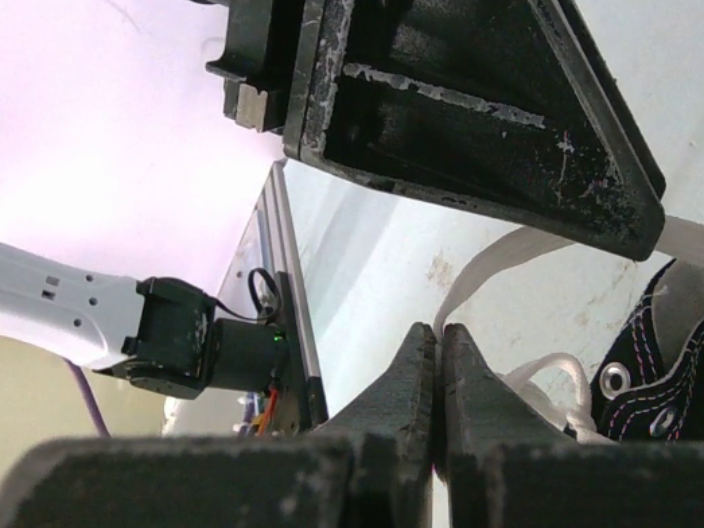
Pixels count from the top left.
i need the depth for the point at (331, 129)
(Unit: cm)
Maybe 12.8cm.
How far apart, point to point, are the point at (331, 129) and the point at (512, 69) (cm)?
Approximately 4.1cm.
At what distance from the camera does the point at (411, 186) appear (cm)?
Depth: 13.0cm.
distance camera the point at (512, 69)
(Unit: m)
Around 0.120m.
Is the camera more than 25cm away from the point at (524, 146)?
no
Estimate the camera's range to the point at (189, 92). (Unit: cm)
That's 70.6cm.
